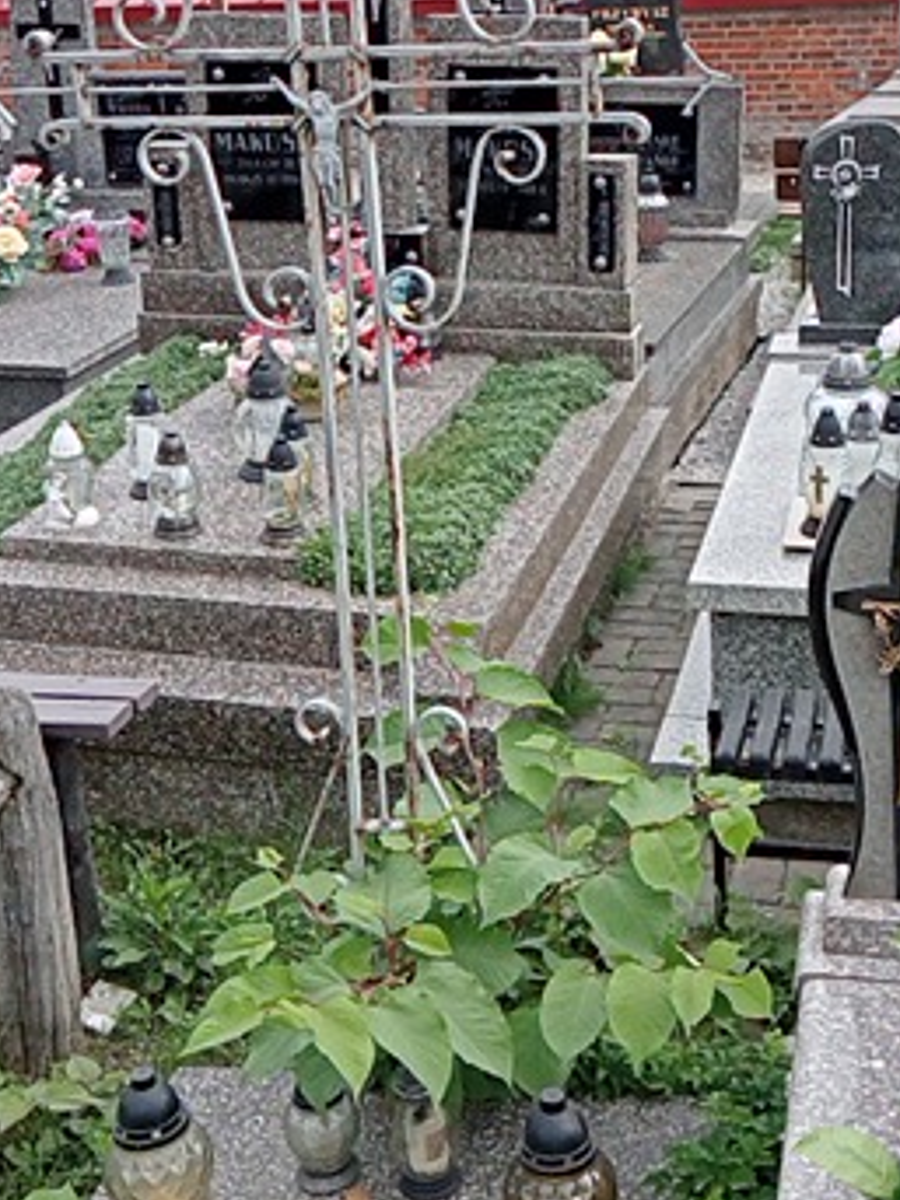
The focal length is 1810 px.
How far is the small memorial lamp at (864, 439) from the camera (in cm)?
417.9
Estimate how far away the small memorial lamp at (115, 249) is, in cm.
684.1
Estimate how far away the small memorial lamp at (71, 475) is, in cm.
413.9
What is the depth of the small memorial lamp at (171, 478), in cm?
403.2
